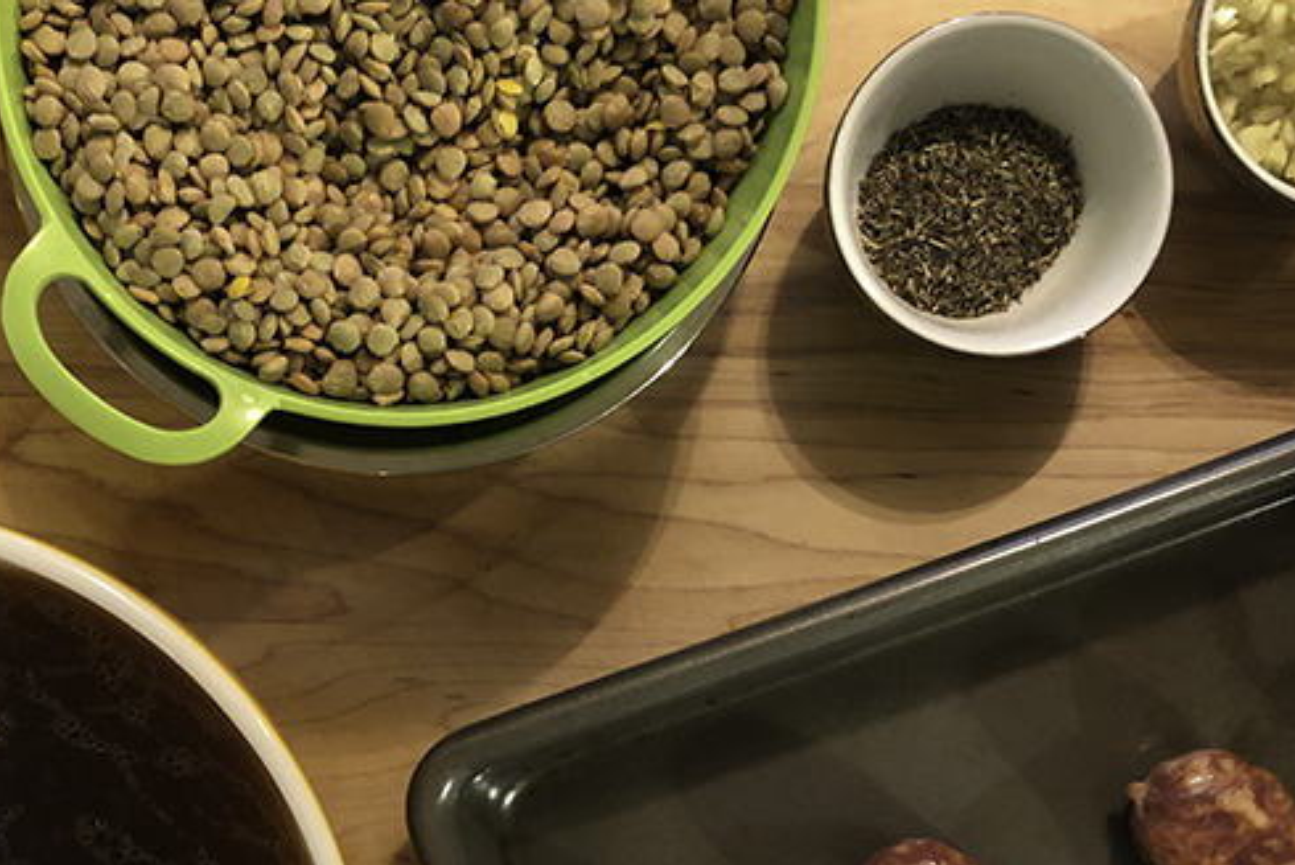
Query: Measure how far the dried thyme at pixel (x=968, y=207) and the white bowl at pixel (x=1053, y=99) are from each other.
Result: 3 cm
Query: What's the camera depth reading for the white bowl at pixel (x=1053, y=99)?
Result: 38 cm
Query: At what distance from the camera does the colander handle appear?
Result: 33 cm
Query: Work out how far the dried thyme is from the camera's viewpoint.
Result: 38 cm
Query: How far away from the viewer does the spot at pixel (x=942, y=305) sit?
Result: 38 cm
